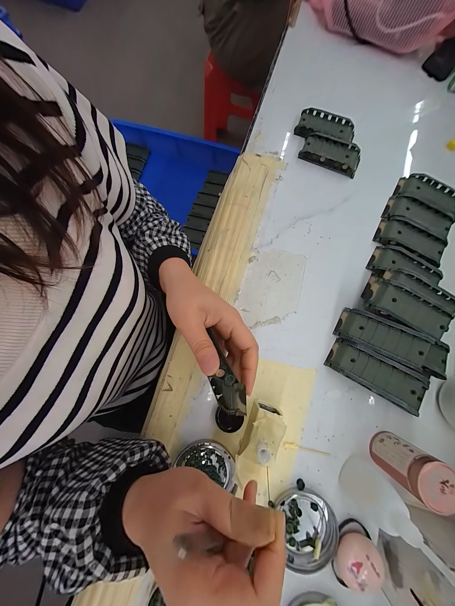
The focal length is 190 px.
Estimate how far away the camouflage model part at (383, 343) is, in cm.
24.6
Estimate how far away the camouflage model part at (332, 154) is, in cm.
31.4
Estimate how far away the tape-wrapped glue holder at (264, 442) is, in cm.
22.7
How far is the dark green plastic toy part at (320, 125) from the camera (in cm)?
32.2
